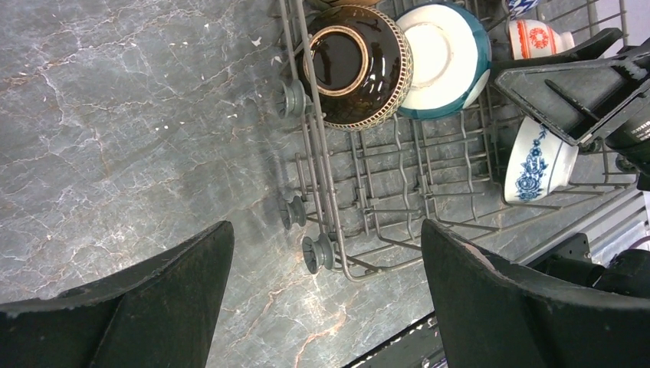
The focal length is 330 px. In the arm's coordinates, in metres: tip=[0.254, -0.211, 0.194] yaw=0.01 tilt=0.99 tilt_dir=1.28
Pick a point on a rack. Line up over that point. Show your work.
Rack: pixel (395, 174)
Where the gripper would land: (248, 211)
Gap right in the picture ≈ 0.170 m
Gap up in the picture ≈ 0.039 m
Picture right, in the arm's axes = (cos(yaw), sin(yaw)) = (cos(0.01), sin(0.01)) = (1.000, 0.010)
Picture up, in the arm's axes = (-sin(yaw), cos(yaw)) = (-0.010, 1.000)
Move = gap right × picture right + gap up × picture up = 0.170 × (1.000, 0.010) + 0.039 × (-0.010, 1.000) = (0.170, 0.041) m
Target = tip + move = (0.254, -0.211) + (0.170, 0.041) = (0.424, -0.170) m
Length of the move = √(0.170² + 0.041²) = 0.175 m
Lined up to begin with (within 0.02 m)? 0.175 ≥ 0.02, so no
